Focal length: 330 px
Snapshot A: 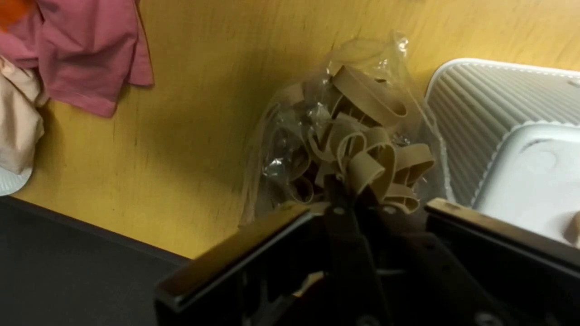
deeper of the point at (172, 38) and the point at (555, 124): The point at (172, 38)
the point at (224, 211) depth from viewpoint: 17.5 inches
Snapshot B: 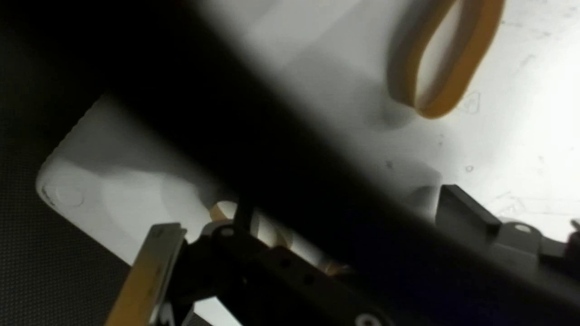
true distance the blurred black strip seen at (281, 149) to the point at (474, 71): 3.4 inches
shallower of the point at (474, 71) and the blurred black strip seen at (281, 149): The point at (474, 71)
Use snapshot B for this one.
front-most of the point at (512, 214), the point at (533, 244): The point at (533, 244)
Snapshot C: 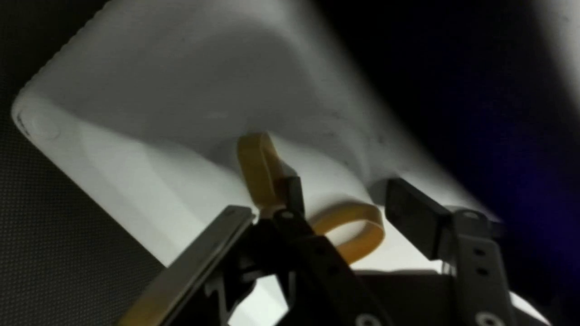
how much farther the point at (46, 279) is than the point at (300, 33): 1.7 inches
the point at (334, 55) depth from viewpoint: 5.3 inches
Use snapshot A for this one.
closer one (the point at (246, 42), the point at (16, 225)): The point at (246, 42)
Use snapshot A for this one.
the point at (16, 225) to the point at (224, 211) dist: 13.3 inches
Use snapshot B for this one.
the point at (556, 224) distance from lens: 6.6 inches
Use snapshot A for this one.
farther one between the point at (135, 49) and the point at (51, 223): The point at (51, 223)
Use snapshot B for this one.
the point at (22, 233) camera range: 7.2 inches
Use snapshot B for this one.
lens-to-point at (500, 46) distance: 5.1 inches
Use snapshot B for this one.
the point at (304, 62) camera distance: 5.4 inches
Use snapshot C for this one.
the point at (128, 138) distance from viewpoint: 6.5 inches
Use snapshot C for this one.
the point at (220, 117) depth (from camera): 6.1 inches
